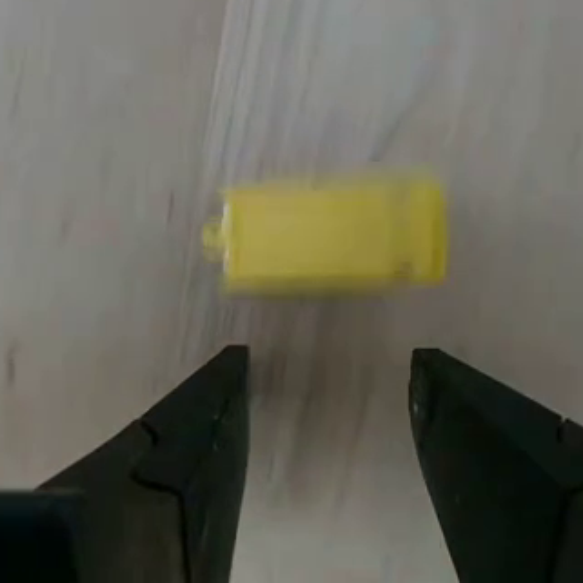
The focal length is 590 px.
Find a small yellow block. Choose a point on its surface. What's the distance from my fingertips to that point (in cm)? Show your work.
Where the fingertips would meet: at (324, 365), depth ≈ 11.0 cm
Small yellow block: at (331, 233), depth ≈ 9.1 cm
Ahead = object depth - fingertip depth = 9.1 - 11.0 = -1.9 cm
Right of the fingertips ≈ -0.1 cm
Down from the fingertips ≈ -2.4 cm
Distance = √(ahead² + right² + down²) = √((-1.9)² + (-0.1)² + (-2.4)²) = 3.1 cm
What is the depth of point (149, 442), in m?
0.069
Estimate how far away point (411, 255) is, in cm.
9.2
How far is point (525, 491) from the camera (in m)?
0.066
